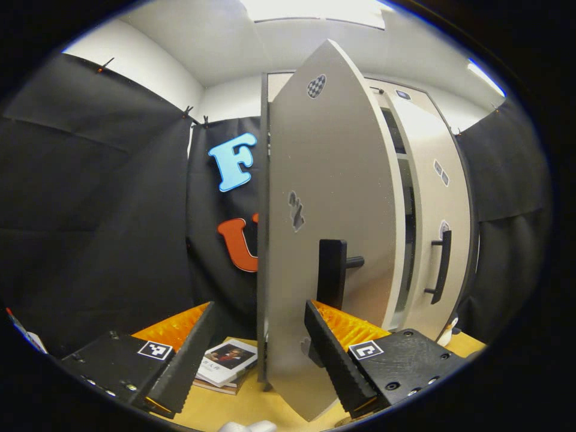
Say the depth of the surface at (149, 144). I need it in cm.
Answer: 67.9cm
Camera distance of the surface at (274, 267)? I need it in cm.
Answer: 32.7cm
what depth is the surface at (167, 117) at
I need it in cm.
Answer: 75.2cm
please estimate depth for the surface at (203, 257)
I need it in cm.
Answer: 94.6cm
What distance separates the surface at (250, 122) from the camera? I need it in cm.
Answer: 102.6cm
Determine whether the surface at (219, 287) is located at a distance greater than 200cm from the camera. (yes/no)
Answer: no
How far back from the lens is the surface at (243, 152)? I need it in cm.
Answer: 99.9cm
